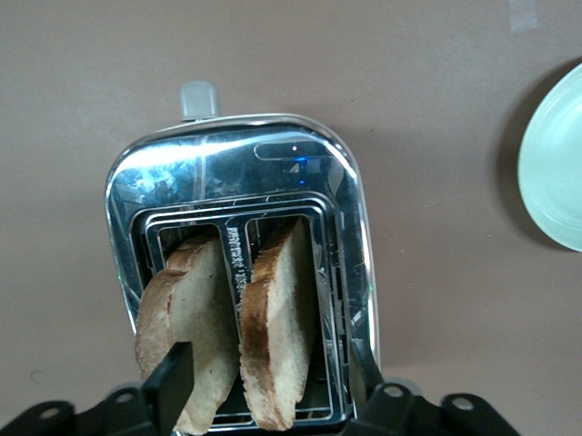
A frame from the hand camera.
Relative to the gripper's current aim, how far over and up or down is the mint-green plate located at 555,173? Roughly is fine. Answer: Just 270 mm right and 94 mm up.
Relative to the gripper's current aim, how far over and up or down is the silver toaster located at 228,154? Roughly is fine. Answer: Just 24 mm left and 95 mm up.
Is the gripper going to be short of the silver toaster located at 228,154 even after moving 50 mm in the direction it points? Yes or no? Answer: No.
